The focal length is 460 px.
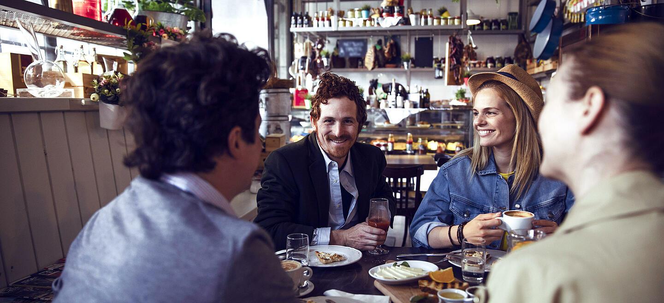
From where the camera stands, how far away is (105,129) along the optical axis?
2752 mm

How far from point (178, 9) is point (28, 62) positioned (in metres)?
1.67

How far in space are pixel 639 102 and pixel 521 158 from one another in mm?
1451

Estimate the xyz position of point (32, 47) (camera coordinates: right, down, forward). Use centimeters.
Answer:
(-155, -54, 238)

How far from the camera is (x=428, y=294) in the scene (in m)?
1.39

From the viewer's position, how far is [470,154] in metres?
2.29

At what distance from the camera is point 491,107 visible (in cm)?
212

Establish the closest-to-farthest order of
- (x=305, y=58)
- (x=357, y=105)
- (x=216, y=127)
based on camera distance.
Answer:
(x=216, y=127) → (x=357, y=105) → (x=305, y=58)

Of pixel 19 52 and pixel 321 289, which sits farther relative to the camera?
pixel 19 52

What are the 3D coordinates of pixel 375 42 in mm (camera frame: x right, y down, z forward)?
(820, -2073, 8742)

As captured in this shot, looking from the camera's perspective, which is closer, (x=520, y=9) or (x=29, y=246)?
(x=29, y=246)

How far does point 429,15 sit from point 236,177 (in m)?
6.91

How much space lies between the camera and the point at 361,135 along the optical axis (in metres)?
6.23

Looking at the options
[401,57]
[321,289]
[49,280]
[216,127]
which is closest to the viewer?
[216,127]

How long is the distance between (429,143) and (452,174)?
3.89 m

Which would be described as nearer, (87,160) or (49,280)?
(49,280)

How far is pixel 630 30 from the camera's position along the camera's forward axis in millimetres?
790

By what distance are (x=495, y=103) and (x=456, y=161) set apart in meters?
0.34

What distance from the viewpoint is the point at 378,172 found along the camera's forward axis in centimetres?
257

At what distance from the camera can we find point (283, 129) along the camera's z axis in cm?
463

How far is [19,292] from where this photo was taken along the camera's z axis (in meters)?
1.82

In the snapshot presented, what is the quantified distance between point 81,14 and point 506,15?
26.2 feet

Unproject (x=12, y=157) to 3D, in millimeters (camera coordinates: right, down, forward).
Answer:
(-1399, 25, 2012)
